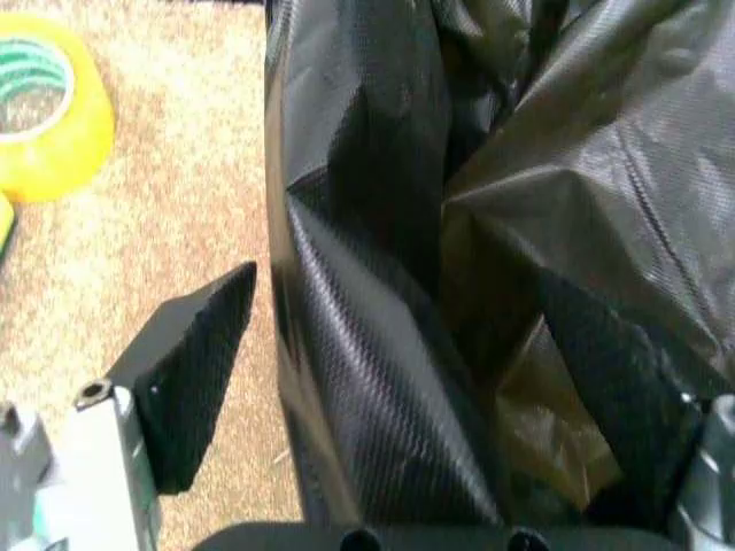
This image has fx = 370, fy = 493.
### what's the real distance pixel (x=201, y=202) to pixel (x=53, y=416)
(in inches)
About 6.8 inches.

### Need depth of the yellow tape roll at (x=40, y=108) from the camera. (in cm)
About 31.7 centimeters.

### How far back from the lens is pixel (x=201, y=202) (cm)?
About 34.7 centimeters.

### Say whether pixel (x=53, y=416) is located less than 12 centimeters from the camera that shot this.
No.

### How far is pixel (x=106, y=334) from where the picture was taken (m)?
About 0.305 meters.

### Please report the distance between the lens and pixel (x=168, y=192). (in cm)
About 34.1 centimeters.

